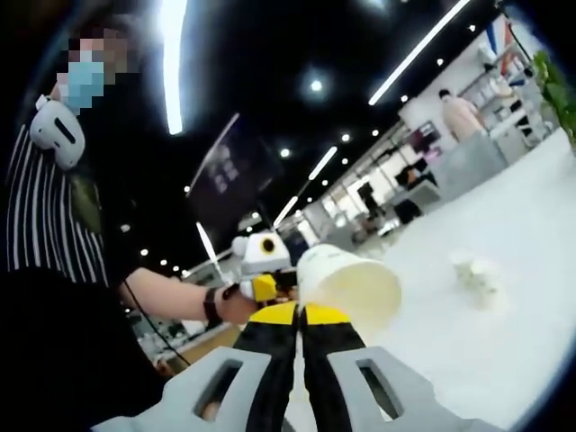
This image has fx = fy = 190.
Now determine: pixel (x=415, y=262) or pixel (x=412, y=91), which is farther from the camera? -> Pixel (x=412, y=91).
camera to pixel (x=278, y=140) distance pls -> 3.39 m.
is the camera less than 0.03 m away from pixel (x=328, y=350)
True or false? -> False.
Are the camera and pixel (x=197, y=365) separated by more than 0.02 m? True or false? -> True.
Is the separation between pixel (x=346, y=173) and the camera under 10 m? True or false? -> True.
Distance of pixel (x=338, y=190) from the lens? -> 5.68 m.
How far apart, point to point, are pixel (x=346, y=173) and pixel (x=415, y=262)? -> 5.41 m.
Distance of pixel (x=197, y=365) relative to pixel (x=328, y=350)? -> 0.05 m.
